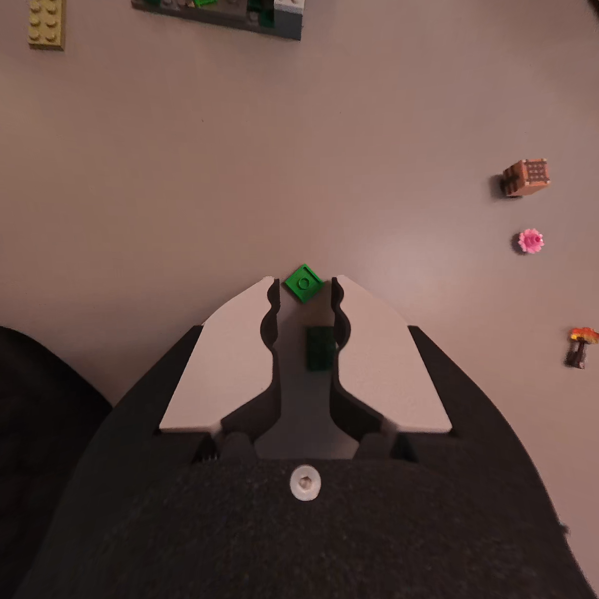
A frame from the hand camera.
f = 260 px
What's the distance to the spot at pixel 145,250 from the camera position?
Answer: ~145 mm
Checking: how far is the spot at pixel 177,412 from the spot at pixel 444,71?
Answer: ~231 mm
Judging from the image, how far is the spot at pixel 145,250 from the spot at pixel 541,226?
Answer: ~235 mm
